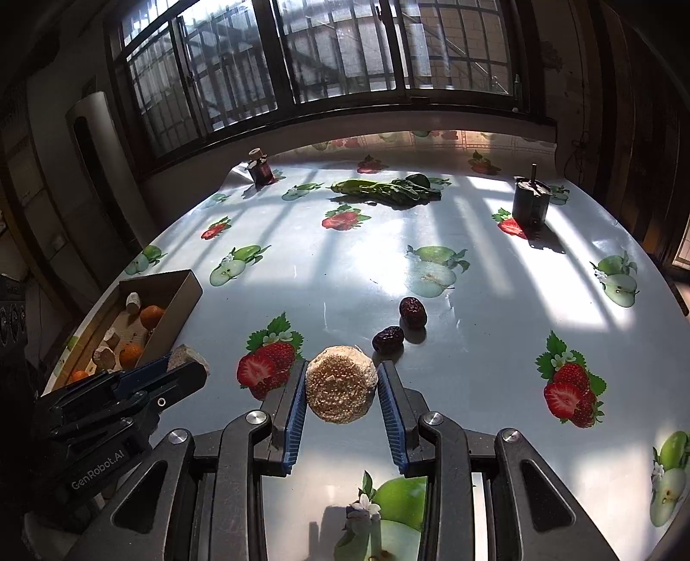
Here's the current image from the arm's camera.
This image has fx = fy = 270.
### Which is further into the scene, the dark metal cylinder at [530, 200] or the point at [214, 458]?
The dark metal cylinder at [530, 200]

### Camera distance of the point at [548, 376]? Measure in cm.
16.0 cm

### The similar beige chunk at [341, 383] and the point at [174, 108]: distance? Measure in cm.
218.3 cm

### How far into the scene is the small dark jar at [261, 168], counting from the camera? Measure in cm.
61.7 cm

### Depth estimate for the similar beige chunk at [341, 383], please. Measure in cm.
10.1 cm

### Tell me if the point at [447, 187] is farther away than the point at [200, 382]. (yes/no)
Yes

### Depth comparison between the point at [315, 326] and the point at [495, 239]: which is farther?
The point at [495, 239]

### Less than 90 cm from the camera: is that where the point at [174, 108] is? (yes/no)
No

